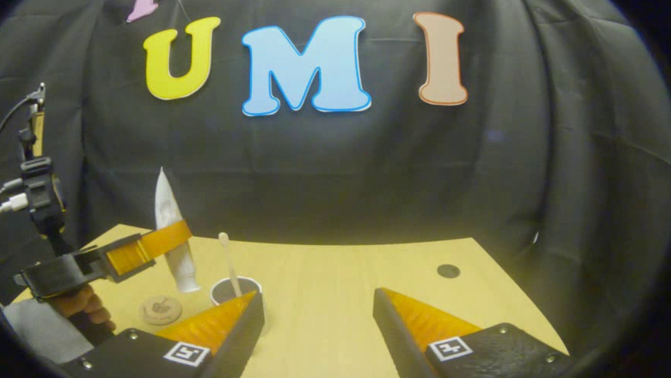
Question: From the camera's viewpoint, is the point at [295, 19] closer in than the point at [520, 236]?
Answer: Yep

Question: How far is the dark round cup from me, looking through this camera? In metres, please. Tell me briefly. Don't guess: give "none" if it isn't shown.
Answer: 0.331m, roughly.

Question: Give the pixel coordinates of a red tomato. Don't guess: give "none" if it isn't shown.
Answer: none

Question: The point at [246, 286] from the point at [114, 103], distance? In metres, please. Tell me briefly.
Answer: Roughly 0.964m.

